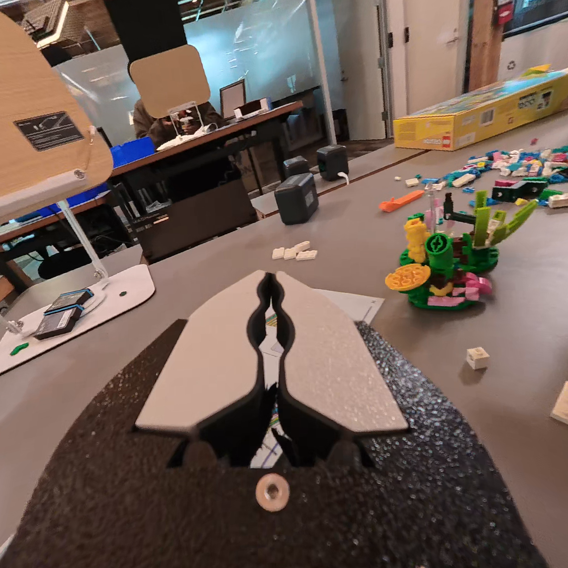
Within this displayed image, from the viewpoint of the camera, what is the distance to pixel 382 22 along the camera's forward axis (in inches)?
149.12

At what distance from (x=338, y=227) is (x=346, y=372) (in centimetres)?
35.7

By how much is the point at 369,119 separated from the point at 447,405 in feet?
17.657

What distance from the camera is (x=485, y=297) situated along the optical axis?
0.747 feet

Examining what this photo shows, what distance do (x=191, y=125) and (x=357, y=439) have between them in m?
1.940

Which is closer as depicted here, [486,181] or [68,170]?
[68,170]

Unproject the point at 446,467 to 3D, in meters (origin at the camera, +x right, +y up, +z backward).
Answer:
(0.032, -0.037, -0.057)

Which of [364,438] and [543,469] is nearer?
[364,438]

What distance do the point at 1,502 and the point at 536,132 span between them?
822mm

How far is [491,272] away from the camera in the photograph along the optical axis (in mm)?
251

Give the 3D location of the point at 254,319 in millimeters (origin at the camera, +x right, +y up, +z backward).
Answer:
(-11, -12, -96)

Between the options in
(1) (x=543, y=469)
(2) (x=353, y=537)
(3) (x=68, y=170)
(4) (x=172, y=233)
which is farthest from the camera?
(4) (x=172, y=233)

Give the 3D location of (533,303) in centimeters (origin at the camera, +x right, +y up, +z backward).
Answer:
(17.5, -1.5, -21.1)

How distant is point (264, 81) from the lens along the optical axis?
3.579 meters

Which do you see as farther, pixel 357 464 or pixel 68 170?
pixel 68 170

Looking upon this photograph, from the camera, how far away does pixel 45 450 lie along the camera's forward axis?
0.206 metres

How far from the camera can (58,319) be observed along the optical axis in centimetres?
36.2

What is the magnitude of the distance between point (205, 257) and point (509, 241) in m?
0.385

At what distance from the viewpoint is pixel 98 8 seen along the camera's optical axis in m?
2.876

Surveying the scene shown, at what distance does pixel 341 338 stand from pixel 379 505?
46 mm

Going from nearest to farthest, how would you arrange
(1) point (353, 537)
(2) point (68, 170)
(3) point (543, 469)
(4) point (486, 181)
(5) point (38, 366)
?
(1) point (353, 537) → (3) point (543, 469) → (5) point (38, 366) → (2) point (68, 170) → (4) point (486, 181)

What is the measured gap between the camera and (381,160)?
2.164 feet

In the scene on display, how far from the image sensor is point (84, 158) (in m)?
0.401
